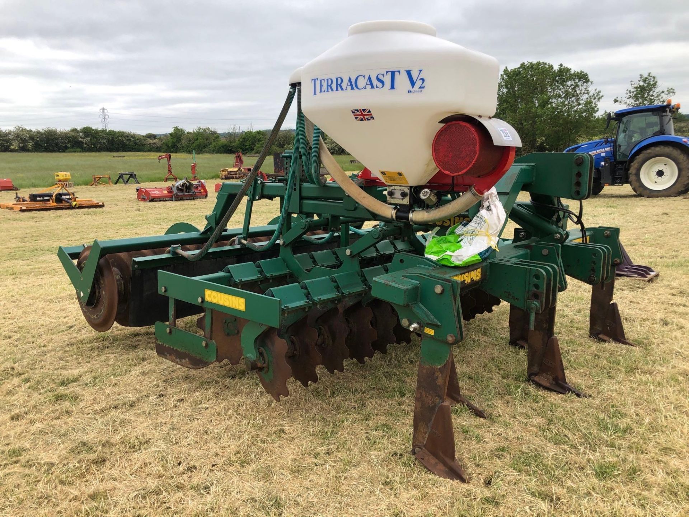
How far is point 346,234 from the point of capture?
389cm

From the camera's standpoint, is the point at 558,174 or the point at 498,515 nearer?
the point at 498,515

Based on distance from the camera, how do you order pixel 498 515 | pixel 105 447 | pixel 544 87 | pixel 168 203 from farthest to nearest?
pixel 544 87, pixel 168 203, pixel 105 447, pixel 498 515

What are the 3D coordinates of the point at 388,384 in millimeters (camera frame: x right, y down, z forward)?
(273, 788, 3168)

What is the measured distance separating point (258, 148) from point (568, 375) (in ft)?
140

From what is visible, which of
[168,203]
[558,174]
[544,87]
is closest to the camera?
[558,174]

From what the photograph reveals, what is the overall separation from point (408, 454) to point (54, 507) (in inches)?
61.4

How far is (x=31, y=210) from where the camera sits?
1187cm

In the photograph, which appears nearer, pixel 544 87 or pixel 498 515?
pixel 498 515

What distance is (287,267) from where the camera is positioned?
11.6ft

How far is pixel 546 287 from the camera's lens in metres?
2.52

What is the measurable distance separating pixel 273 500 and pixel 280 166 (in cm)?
992

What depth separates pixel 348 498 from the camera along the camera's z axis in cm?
216

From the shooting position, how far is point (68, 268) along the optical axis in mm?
3773

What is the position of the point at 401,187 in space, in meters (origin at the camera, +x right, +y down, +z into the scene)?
(0.32, -0.40, 2.82)

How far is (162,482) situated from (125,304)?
169cm

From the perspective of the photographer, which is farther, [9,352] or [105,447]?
[9,352]

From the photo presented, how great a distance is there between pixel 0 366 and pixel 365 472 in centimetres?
266

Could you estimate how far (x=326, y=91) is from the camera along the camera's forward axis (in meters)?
2.59

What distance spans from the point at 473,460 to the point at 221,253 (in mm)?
2449

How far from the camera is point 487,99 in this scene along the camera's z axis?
7.96 feet

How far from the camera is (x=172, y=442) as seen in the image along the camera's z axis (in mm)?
2572

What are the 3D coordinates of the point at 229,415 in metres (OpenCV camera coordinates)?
(-0.64, 0.87, 2.81)
